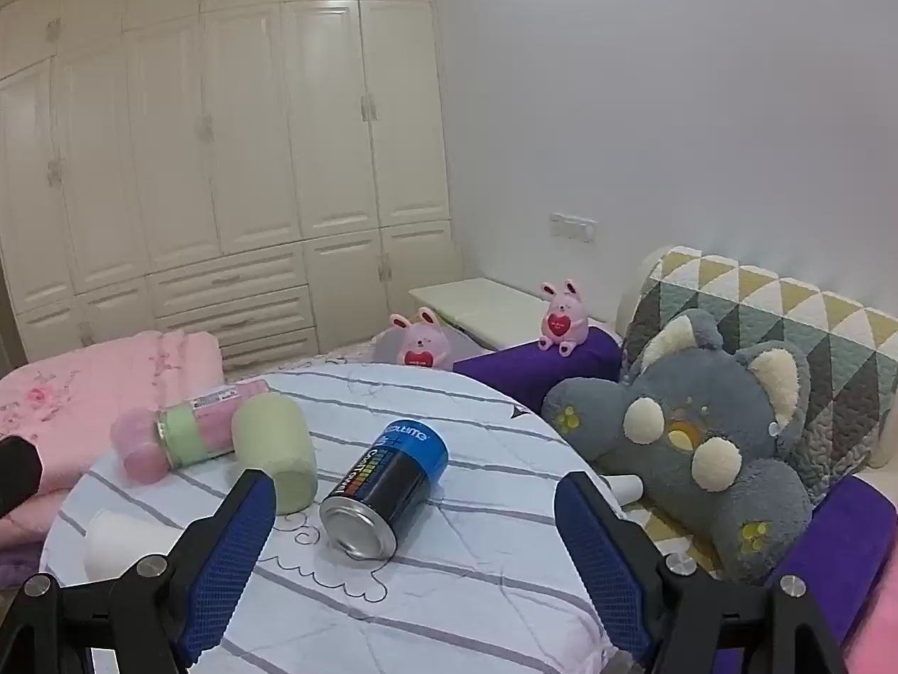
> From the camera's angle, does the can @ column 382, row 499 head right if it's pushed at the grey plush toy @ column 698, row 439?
yes
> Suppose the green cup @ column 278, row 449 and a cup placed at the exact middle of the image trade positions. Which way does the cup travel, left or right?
left
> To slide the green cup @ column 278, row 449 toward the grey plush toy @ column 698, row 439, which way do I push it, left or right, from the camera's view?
right
